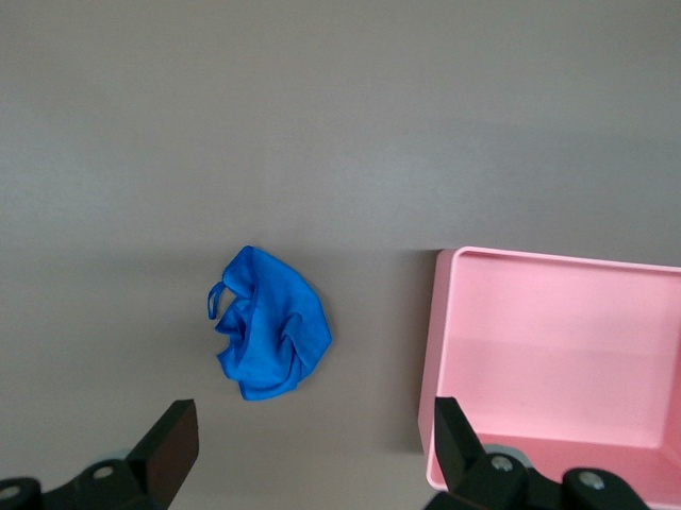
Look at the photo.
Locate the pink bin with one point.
563,351

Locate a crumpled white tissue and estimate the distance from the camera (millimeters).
Not found.

